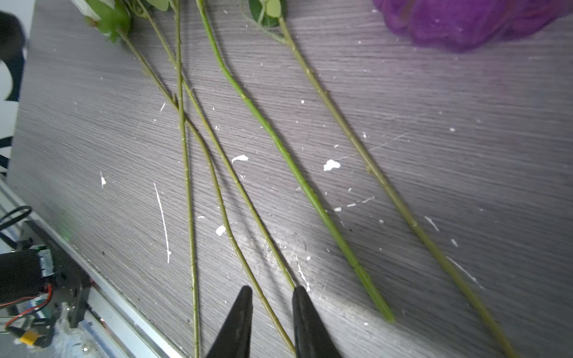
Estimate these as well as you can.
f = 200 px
Question: I want to know how far the point at (456, 153) is from the camera.
Answer: 11.2 cm

Question: At what distance from the camera does the point at (66, 259) appear?
Answer: 27.2 cm

Question: The point at (488, 47) is how far from the camera?
Answer: 10.9 cm

Question: Where along the depth axis is the point at (354, 21), counting from the camera?
Answer: 13.8 cm

Question: Estimate depth: the point at (440, 245).
Answer: 11.3 cm

Question: Distance of the point at (319, 252) from the lens?
Answer: 14.1 cm

Question: What distance separates the point at (417, 80) from the camera?
Answer: 12.2 cm

